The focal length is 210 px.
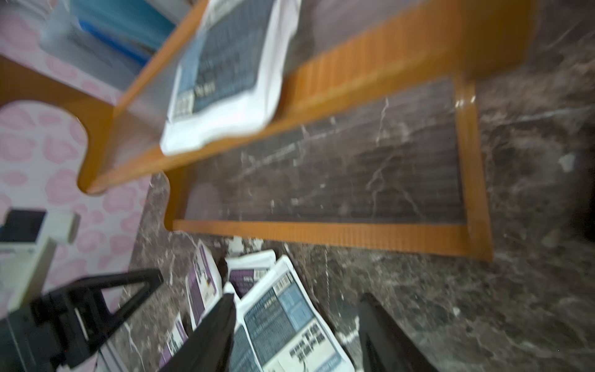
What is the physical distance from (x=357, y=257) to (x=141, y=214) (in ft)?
2.341

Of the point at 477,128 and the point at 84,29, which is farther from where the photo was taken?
the point at 84,29

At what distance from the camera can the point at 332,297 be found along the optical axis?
8.39 inches

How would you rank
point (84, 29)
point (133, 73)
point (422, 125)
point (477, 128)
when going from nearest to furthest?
point (477, 128) → point (422, 125) → point (84, 29) → point (133, 73)

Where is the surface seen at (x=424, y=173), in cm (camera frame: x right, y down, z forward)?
(11.6, -1.1, 18.7)

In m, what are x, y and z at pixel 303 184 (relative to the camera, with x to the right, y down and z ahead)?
(0.011, -0.002, 0.269)

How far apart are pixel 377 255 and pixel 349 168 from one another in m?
0.090

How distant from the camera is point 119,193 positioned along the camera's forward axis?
0.622m

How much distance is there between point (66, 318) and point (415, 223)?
0.316 m

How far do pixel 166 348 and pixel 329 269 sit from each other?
1.099ft

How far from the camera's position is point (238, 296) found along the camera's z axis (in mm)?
278

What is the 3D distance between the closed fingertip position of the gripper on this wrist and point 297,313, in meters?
0.148

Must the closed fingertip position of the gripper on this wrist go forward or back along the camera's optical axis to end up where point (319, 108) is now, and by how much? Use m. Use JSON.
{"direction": "back", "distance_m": 0.021}

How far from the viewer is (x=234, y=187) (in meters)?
0.361

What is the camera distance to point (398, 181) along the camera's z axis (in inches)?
7.82

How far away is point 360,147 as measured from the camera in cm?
23.2

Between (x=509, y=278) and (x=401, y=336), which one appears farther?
(x=509, y=278)

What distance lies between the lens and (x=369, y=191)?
0.214 m

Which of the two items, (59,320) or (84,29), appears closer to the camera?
(59,320)

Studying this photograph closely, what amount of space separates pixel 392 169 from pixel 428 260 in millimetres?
81

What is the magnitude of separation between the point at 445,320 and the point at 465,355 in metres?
0.021

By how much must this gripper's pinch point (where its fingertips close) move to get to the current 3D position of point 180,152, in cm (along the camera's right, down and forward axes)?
(-7.0, -7.0, 3.0)

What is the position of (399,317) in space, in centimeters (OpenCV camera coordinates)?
(8.8, 10.3, 17.5)

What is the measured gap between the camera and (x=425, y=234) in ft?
0.513

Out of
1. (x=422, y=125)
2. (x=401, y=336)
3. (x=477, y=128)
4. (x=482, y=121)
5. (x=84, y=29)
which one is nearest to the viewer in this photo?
(x=401, y=336)

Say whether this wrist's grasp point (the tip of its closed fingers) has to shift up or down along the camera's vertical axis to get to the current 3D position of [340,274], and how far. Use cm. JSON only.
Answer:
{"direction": "down", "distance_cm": 3.3}

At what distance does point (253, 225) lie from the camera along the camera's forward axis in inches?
10.81
